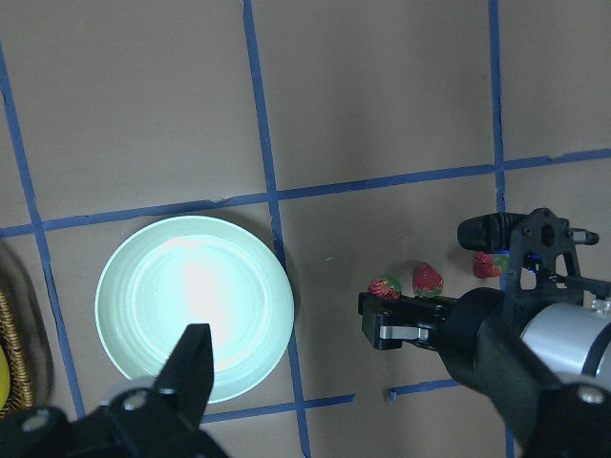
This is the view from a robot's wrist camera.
The camera is separated from point <319, 119> by 0.449 m.
A string stretched from point <102, 383> to point <374, 179> would measure 0.367 m.
Point <294, 184> sits 0.458 m from the camera.
Point <547, 348> sits 0.251 m from the camera.
